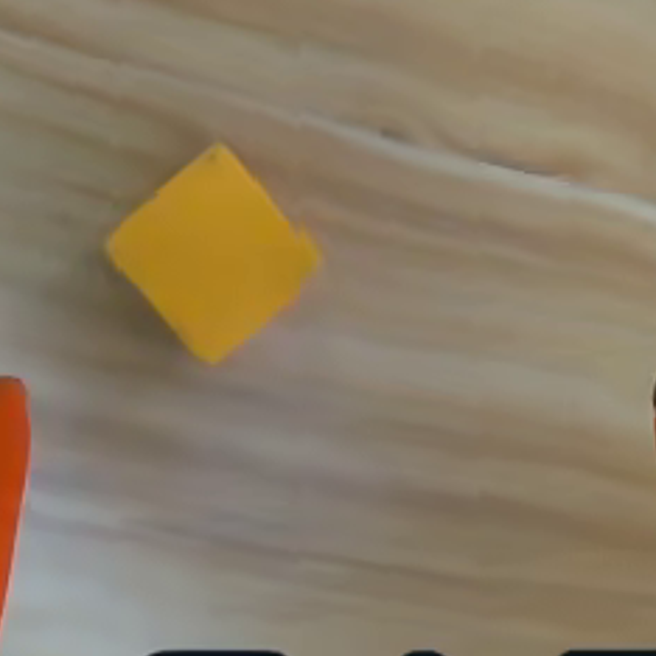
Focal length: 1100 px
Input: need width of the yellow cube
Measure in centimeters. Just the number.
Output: 3.7
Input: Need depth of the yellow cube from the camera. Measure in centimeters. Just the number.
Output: 26.2
